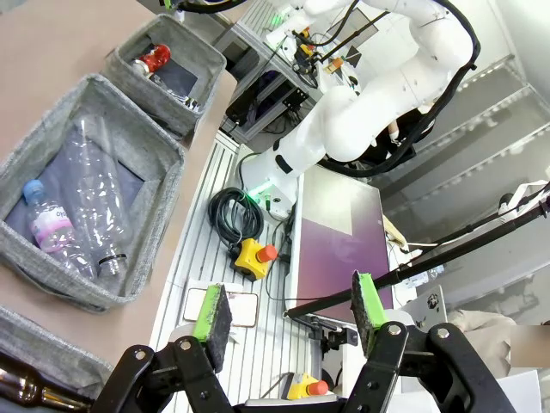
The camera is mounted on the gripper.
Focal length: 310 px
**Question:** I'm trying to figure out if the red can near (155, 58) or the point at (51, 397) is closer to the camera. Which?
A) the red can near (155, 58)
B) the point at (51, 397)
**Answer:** B) the point at (51, 397)

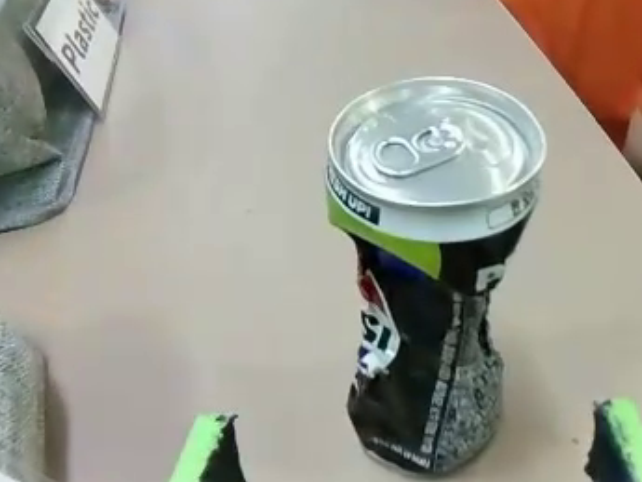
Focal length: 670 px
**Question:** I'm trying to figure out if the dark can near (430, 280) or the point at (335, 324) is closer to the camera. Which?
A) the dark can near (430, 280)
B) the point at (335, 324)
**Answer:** A) the dark can near (430, 280)

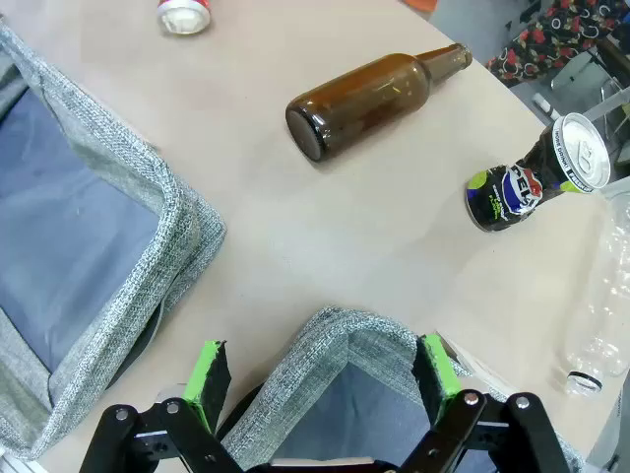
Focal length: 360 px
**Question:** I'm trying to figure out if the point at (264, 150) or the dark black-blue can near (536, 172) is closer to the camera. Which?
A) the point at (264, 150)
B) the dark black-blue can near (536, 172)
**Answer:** B) the dark black-blue can near (536, 172)

